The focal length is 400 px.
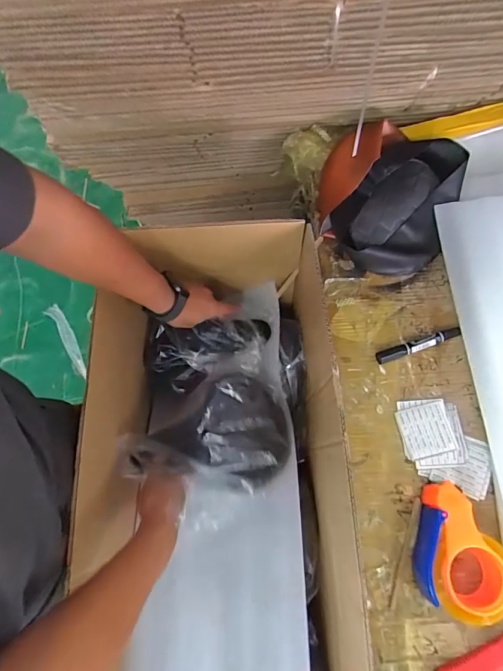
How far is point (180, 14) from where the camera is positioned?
0.532 m

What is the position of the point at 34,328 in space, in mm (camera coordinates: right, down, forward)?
(-841, -27, 1563)

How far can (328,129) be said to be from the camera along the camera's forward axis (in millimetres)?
741

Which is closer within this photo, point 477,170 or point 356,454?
point 356,454

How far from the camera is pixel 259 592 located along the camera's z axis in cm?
65.2

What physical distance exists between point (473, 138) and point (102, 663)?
2.897 ft

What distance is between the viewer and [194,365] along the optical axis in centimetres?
72.3

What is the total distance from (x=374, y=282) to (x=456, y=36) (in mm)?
355

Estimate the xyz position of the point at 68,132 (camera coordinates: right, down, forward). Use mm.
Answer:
(-329, -363, 723)

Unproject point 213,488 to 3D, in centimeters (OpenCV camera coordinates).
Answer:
(-5.5, 22.3, 58.6)

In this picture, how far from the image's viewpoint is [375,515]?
57.7 centimetres

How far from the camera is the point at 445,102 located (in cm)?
68.8

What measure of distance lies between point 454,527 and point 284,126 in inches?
27.39

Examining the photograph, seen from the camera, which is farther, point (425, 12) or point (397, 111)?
point (397, 111)

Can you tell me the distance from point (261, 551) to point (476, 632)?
1.040 feet

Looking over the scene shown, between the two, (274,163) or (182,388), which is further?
(274,163)

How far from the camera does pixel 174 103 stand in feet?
2.172

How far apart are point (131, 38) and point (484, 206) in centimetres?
59.5

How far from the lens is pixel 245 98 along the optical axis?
65.7cm

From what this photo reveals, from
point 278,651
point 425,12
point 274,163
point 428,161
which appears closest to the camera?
point 425,12

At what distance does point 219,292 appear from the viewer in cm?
74.9

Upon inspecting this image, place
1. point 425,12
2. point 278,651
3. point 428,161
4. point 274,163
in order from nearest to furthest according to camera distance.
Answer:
point 425,12
point 278,651
point 428,161
point 274,163

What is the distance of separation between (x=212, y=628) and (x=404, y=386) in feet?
1.587
